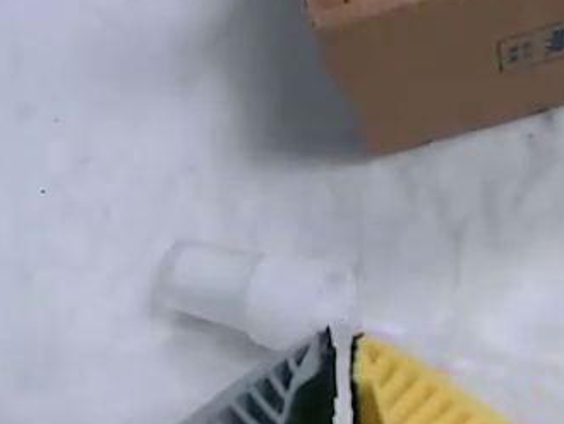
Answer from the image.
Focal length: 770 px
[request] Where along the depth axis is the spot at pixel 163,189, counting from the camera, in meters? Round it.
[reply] 0.21
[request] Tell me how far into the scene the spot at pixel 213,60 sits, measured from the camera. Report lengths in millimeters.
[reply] 229
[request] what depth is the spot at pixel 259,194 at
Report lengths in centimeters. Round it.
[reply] 20
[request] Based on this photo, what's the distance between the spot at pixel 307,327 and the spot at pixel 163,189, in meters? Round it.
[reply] 0.06
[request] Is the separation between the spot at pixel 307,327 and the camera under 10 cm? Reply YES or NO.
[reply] NO.
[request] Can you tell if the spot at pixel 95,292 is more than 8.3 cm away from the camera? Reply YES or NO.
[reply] YES.
